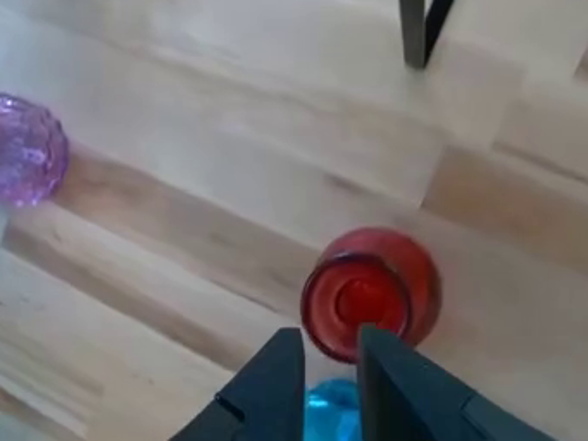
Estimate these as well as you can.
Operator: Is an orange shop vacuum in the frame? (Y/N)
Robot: N.
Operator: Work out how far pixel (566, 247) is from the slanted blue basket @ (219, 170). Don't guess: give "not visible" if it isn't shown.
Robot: not visible
Operator: Find the red vase. Give the pixel, then the depth in metres. Don't guess: give "not visible" if it isn't shown.
Robot: (371, 295), 0.214 m
